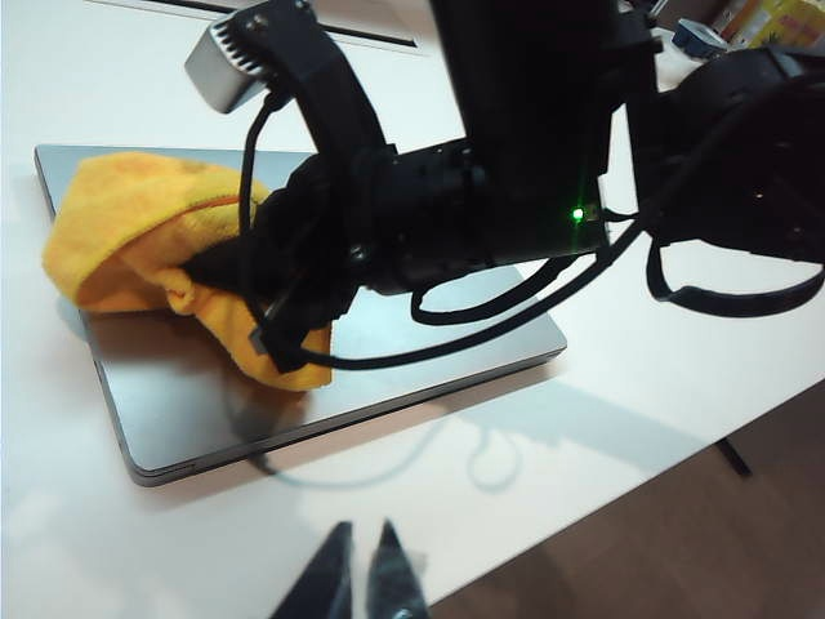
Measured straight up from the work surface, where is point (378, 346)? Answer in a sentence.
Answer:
Its height is 0.8 inches.
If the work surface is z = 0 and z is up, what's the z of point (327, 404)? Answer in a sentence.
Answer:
It's 0.8 inches up.
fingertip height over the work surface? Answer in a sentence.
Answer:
I'd estimate 8.3 inches.
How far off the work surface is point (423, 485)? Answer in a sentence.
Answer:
Its height is 0.0 inches.
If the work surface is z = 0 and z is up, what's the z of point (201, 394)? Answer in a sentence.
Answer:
It's 0.8 inches up.
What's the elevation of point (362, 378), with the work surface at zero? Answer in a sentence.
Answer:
Its height is 0.8 inches.
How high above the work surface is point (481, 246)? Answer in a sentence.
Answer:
It's 6.5 inches up.
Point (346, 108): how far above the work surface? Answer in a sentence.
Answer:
Its height is 7.1 inches.
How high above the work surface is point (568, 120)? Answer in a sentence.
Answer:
Its height is 8.9 inches.
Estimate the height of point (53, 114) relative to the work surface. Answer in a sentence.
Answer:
Its height is 0.0 inches.
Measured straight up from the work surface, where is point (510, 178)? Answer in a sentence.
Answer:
It's 7.8 inches up.
